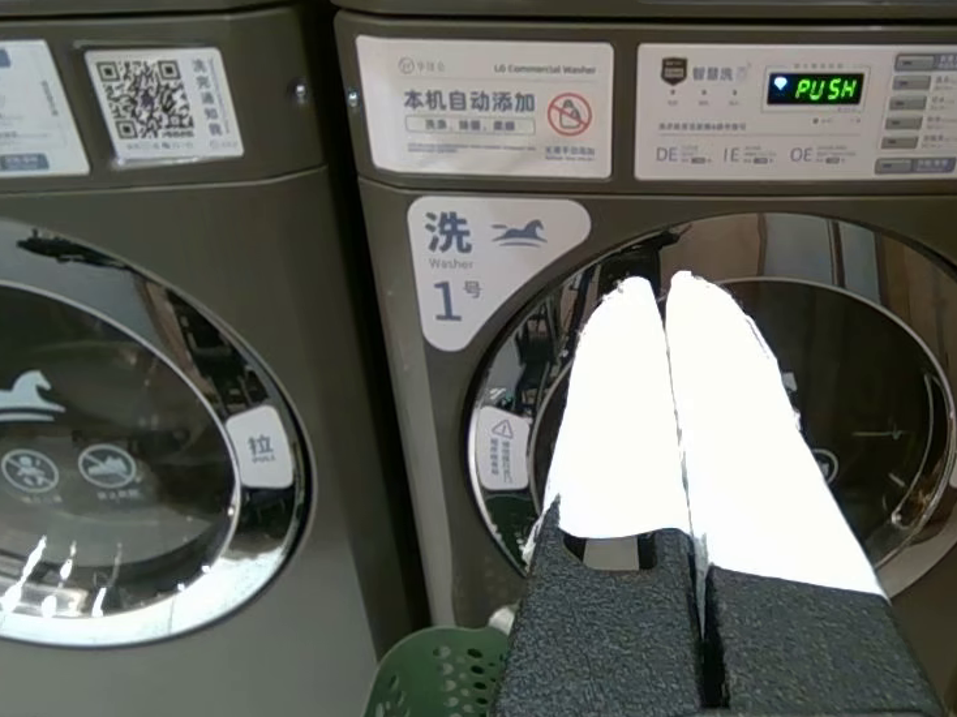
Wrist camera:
How long is the washer label located at x=481, y=106, measured along its longest visible side? A rough figure will do.
19 centimeters
How much is the width of the washer label located at x=481, y=106? A rough figure will do.
10 centimeters
Checking: how far is the washer label located at x=481, y=106 from my camera right now? A rough figure will do.
64 centimeters
